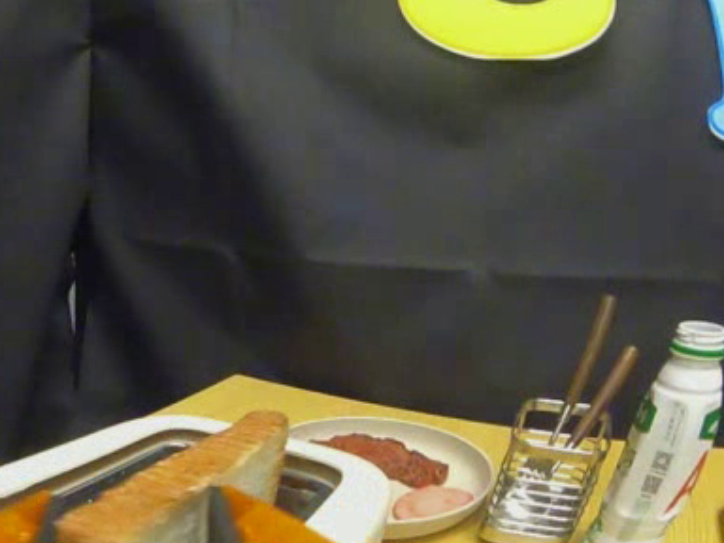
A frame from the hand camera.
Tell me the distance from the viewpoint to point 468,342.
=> about 63.1 centimetres
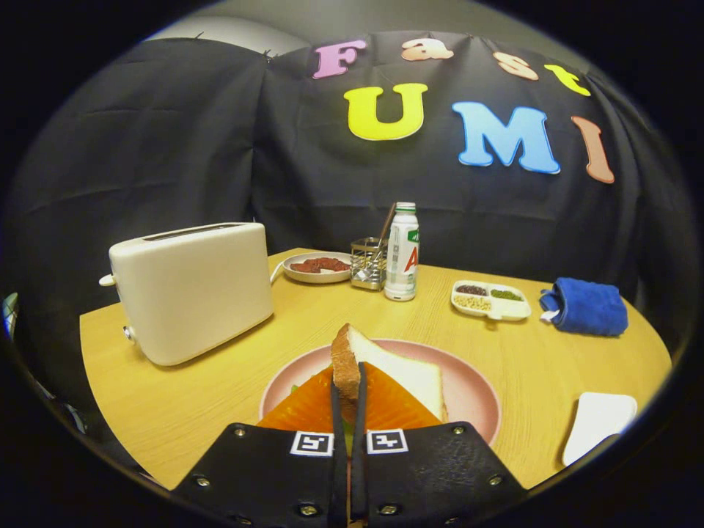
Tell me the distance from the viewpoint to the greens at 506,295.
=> about 38.8 centimetres
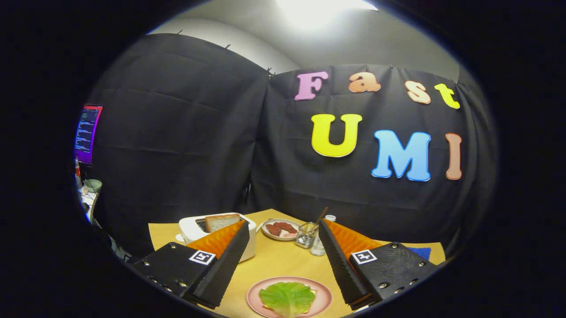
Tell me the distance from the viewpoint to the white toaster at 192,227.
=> about 23.8 centimetres
